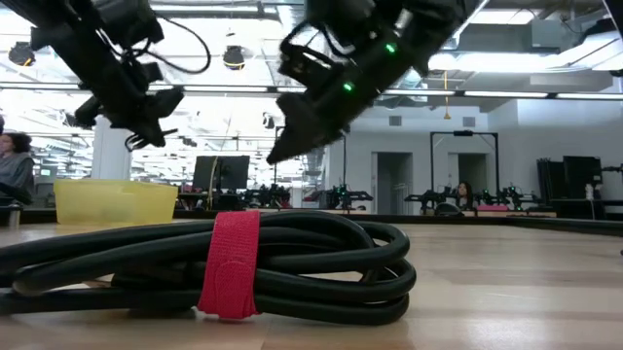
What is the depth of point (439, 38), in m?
0.34
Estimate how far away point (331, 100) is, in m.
0.35
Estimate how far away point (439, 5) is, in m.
0.32
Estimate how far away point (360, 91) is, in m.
0.35
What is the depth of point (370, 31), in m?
0.36
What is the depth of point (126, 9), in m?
0.42
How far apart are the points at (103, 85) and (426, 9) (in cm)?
41.9
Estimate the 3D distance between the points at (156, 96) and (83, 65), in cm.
9.3
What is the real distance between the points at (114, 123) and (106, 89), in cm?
7.4
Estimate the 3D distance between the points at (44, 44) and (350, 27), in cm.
37.6
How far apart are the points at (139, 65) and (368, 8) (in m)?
0.36
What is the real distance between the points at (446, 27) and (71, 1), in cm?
45.0
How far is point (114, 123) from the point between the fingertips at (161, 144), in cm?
7.7
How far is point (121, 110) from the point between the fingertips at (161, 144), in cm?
10.1
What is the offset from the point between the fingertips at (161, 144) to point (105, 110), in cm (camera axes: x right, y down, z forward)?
-4.4, -4.3, -8.2
